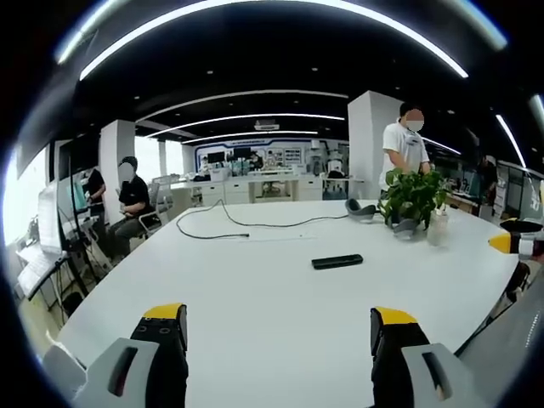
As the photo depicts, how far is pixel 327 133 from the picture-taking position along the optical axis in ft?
14.861

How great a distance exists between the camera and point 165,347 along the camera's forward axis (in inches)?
2.00

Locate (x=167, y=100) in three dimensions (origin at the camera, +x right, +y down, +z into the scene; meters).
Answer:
(-2.028, -2.082, 2.208)

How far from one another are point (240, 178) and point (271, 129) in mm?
2534

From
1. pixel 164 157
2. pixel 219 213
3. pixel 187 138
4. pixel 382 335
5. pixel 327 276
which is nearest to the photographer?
pixel 382 335

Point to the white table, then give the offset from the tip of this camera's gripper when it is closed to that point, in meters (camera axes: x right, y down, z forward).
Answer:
(255, 297), offset (-0.052, 0.124, 0.234)

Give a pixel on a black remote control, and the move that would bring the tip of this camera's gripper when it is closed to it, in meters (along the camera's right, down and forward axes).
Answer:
(337, 262), offset (0.159, 0.074, 0.346)

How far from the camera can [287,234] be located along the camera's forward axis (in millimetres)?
691

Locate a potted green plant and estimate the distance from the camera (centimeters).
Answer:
(414, 197), 59.9 centimeters

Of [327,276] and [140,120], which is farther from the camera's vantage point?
[140,120]

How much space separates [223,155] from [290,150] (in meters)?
1.778

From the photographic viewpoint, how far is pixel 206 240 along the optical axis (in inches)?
25.55

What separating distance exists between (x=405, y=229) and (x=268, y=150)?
14.384ft

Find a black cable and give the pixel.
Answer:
(238,223)

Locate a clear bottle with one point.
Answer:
(438,228)

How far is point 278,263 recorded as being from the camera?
49.5 centimetres

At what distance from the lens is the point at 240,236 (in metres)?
0.685

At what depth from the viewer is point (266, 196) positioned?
363.3 cm

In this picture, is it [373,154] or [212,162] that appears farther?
[212,162]

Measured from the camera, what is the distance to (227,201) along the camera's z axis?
263.1cm

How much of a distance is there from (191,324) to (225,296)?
0.108 metres

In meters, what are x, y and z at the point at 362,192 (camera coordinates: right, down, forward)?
(1.447, -0.439, 2.922)
